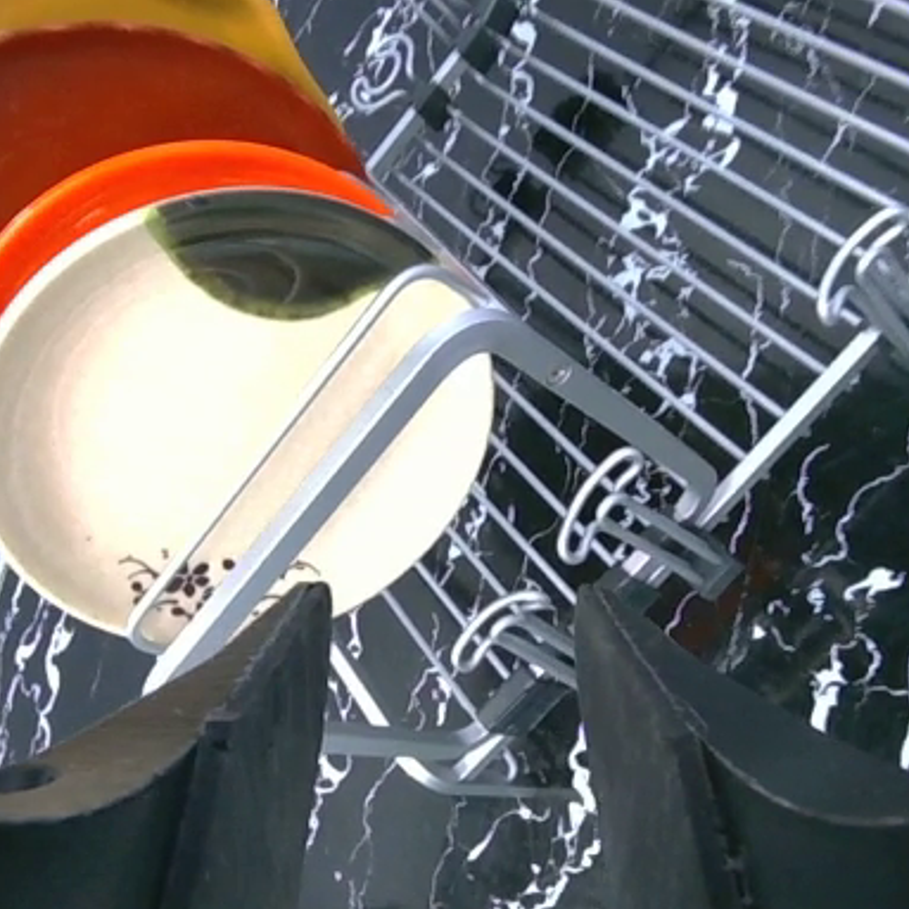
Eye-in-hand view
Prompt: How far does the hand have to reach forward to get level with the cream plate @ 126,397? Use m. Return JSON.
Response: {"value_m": 0.101}

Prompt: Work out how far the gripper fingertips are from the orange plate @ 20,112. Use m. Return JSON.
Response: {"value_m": 0.199}

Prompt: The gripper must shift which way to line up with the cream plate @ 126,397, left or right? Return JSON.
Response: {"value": "left"}

